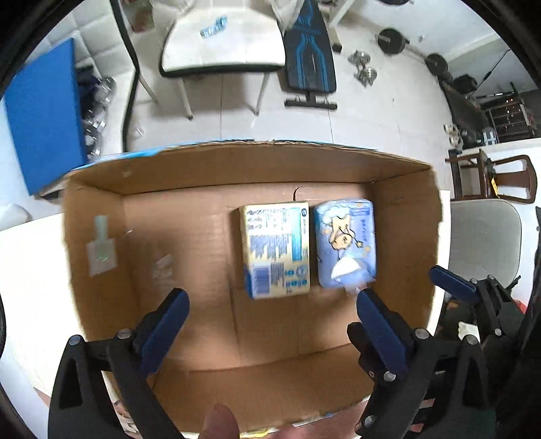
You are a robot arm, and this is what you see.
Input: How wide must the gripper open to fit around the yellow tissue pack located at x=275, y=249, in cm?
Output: Probably around 5.9 cm.
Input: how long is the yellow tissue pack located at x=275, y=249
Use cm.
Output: close to 8.5 cm
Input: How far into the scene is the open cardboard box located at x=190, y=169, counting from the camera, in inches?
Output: Approximately 5.6 in.
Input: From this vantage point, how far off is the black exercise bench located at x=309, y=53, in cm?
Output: Around 73.5 cm.
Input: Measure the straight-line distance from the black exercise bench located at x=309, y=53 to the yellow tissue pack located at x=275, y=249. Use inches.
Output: That's roughly 42.0 in.
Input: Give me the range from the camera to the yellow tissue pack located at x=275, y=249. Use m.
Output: The camera is 0.178 m from the yellow tissue pack located at x=275, y=249.
